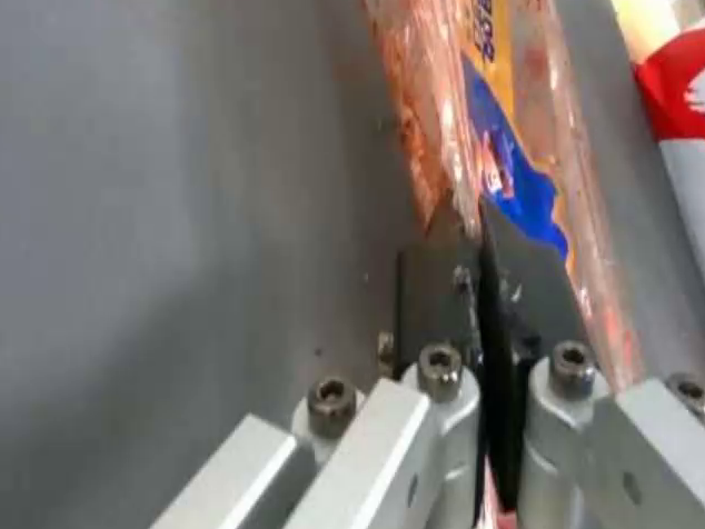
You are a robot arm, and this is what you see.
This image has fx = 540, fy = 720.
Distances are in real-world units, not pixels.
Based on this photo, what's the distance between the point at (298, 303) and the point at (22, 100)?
roughly 6.6 centimeters
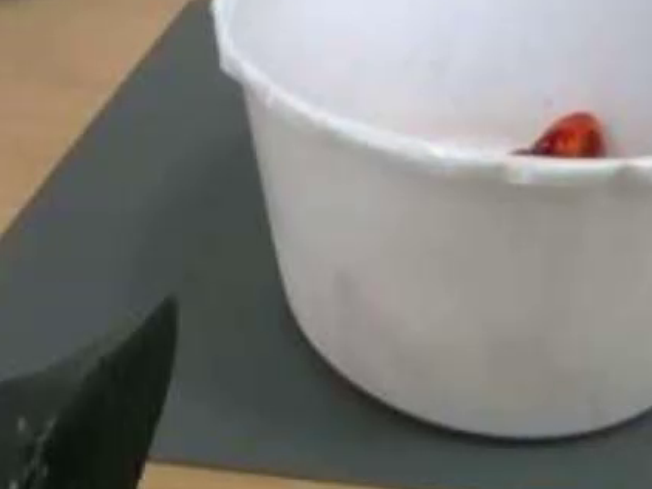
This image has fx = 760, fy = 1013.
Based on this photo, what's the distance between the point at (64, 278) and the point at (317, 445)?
roughly 14.3 centimeters
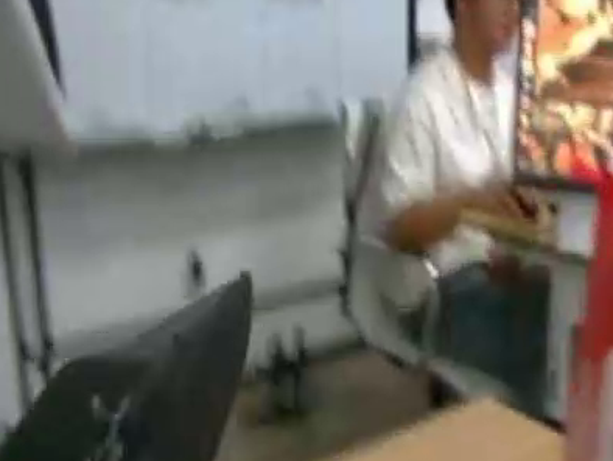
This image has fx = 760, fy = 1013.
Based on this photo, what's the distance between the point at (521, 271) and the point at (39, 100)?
roughly 104.9 centimeters
